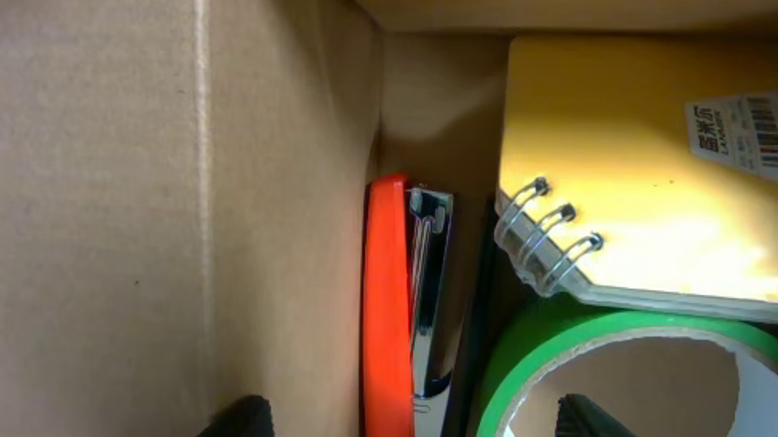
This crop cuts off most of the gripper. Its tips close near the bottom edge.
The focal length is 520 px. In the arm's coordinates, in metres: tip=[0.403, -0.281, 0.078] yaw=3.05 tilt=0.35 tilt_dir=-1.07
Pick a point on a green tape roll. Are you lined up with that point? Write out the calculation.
Green tape roll: at (558, 330)
Where the gripper would land: (460, 306)
Offset right in the image: about 0.028 m
Offset up in the image: about 0.007 m (measured parallel to the ground, though from here the point appears below the landing spot)
Image right, in the arm's axes = (cos(yaw), sin(yaw)) = (cos(3.05), sin(3.05)) = (-0.996, 0.091)
Image up, in the arm's axes = (-sin(yaw), cos(yaw)) = (-0.091, -0.996)
Move = offset right * image right + offset up * image up = 0.028 * (-0.996, 0.091) + 0.007 * (-0.091, -0.996) = (-0.029, -0.004) m
New position = tip + move = (0.403, -0.281) + (-0.029, -0.004) = (0.374, -0.285) m
Distance to move = sqrt((-0.029)^2 + (-0.004)^2) = 0.029 m
Lined up (within 0.02 m)? 0.029 >= 0.02, so no
